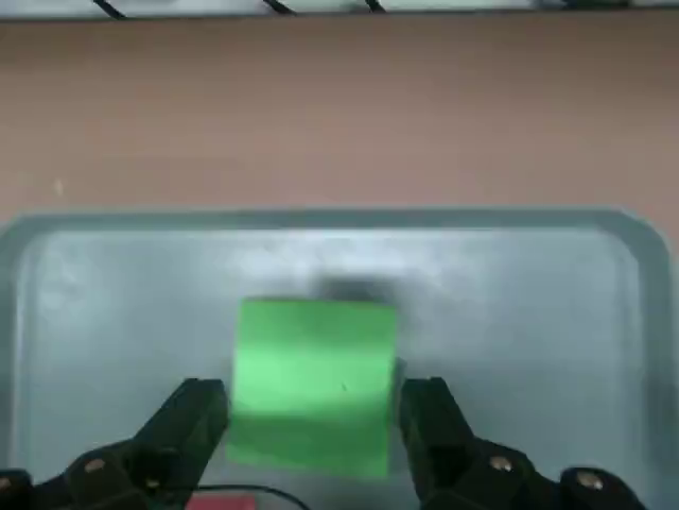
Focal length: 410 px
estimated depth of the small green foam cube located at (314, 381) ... 14.8 centimeters
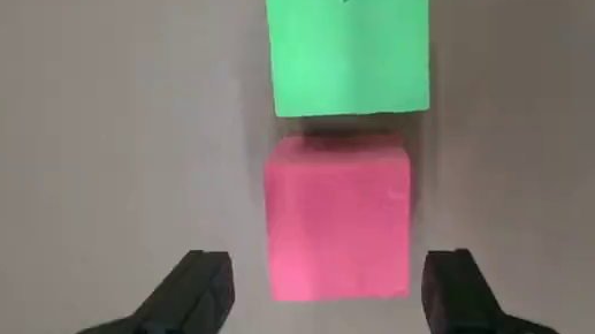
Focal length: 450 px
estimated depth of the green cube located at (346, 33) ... 16.7 centimeters
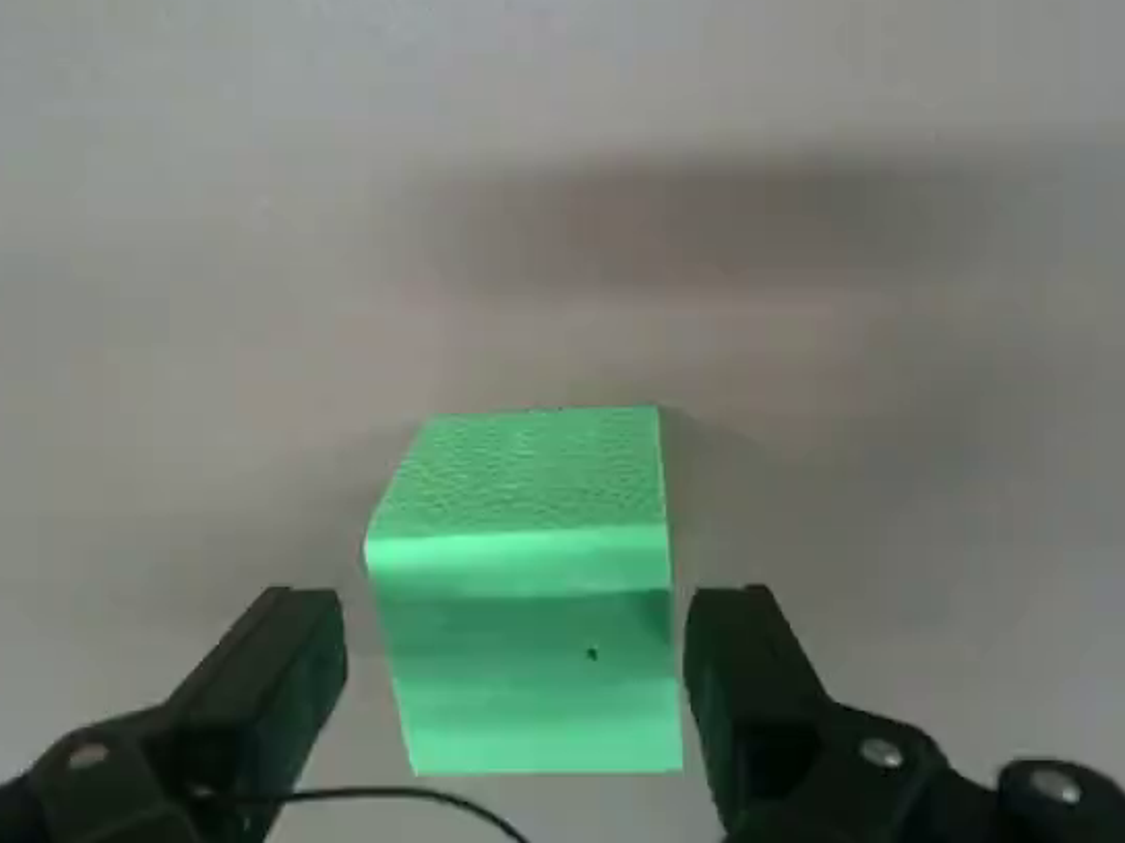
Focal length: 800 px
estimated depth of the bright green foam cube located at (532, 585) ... 15.7 centimeters
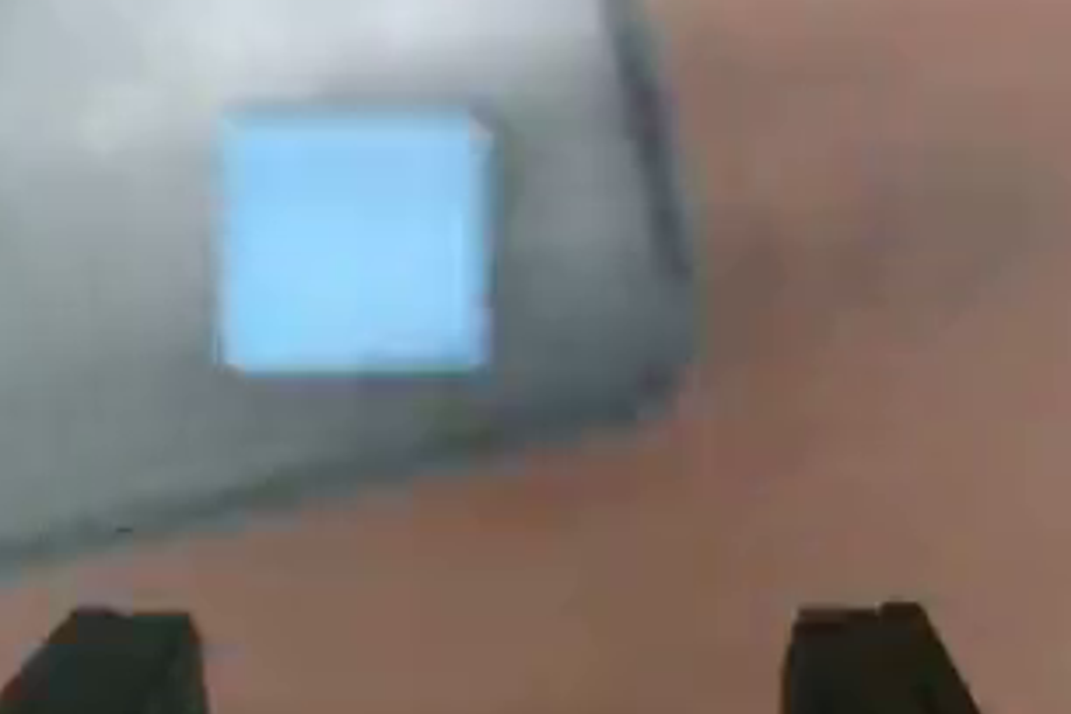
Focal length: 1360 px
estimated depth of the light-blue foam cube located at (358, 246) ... 31.6 centimeters
